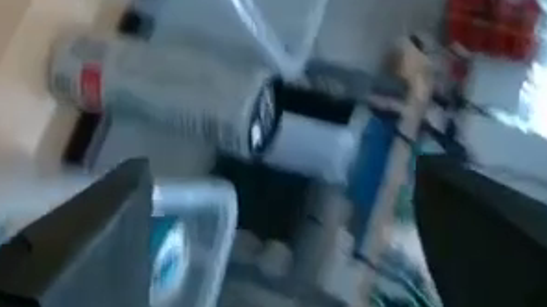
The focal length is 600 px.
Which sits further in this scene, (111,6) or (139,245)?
(111,6)

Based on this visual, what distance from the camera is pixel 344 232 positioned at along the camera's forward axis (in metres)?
3.209

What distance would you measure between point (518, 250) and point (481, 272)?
0.010m

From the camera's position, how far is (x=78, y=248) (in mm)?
72

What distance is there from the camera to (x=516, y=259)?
7.8cm

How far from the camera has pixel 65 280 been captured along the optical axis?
0.220 feet

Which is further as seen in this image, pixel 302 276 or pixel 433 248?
pixel 302 276

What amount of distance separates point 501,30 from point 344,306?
182.1 cm

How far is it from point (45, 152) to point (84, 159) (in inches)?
1.25

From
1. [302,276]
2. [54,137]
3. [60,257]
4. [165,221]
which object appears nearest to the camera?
[60,257]

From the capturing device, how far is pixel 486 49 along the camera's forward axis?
360.0 centimetres

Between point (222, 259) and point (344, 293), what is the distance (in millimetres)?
2899

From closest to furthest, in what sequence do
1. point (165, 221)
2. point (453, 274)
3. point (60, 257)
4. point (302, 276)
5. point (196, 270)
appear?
point (60, 257), point (453, 274), point (165, 221), point (196, 270), point (302, 276)

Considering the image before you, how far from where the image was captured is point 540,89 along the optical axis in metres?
3.798

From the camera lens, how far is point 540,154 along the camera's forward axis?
382.6cm

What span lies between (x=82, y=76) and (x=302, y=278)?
2799 mm

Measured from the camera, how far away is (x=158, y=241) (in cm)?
32.3

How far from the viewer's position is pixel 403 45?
372.2cm

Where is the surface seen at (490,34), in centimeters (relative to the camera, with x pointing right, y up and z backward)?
(126.4, 70.6, -359.1)

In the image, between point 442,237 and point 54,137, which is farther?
point 54,137

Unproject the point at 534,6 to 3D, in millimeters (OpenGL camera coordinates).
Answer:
(1510, 860, -3555)

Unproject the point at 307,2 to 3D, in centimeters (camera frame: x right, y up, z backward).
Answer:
(2.5, 11.3, -44.4)

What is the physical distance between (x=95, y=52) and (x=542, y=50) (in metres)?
3.859
